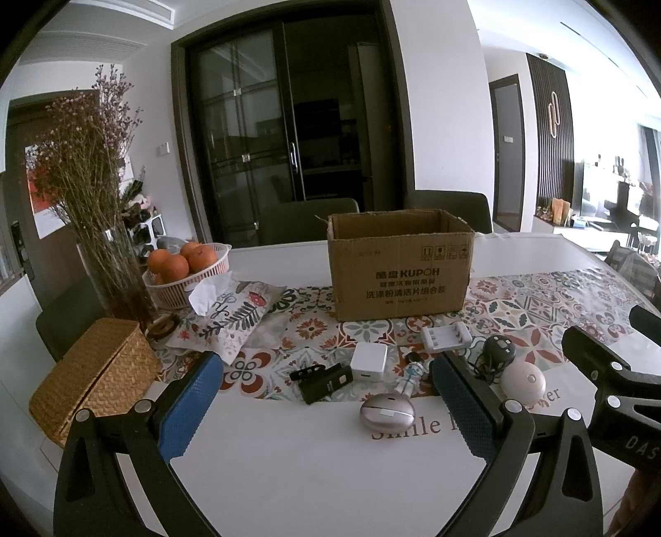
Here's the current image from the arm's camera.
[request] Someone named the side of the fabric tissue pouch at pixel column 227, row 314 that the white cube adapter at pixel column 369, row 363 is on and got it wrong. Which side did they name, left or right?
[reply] left
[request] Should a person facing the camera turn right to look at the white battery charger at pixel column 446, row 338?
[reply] no
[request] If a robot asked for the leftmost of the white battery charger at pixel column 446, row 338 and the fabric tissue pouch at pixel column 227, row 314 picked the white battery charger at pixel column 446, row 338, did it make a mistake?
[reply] yes
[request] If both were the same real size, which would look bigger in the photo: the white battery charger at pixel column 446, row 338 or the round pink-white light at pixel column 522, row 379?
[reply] the round pink-white light
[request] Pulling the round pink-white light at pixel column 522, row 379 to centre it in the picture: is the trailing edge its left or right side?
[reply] right
